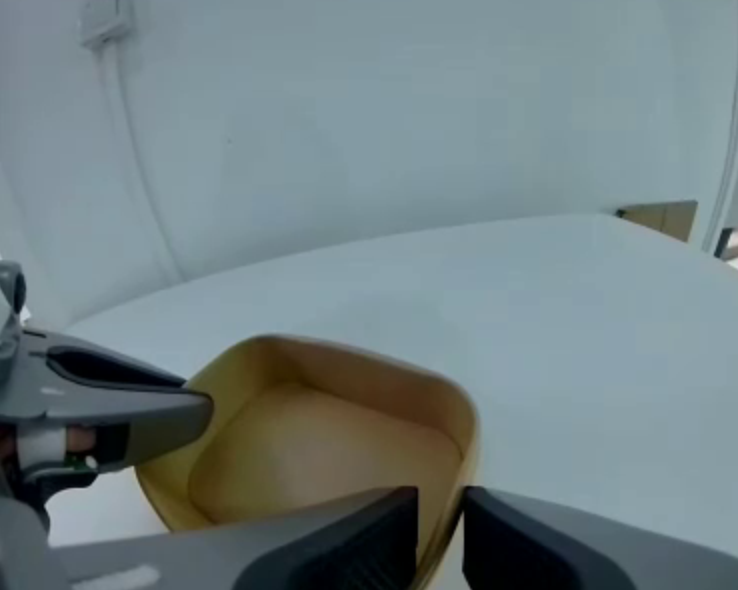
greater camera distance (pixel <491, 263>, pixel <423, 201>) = pixel <423, 201>
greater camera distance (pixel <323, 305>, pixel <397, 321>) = pixel <323, 305>
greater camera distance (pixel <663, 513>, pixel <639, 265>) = pixel <639, 265>
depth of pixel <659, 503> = 91 mm
